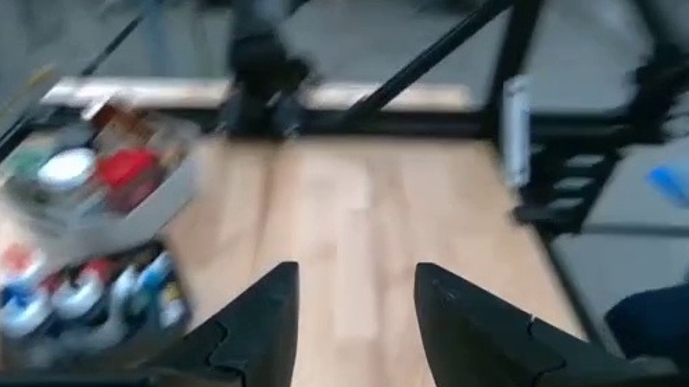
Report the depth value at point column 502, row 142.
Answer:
69.5 cm
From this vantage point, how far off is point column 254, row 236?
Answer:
53.1 cm
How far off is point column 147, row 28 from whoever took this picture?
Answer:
227.9 cm
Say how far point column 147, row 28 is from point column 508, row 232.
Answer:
228.8 cm
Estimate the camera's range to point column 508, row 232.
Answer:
56.4 cm
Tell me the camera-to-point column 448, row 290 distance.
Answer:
8.7 cm
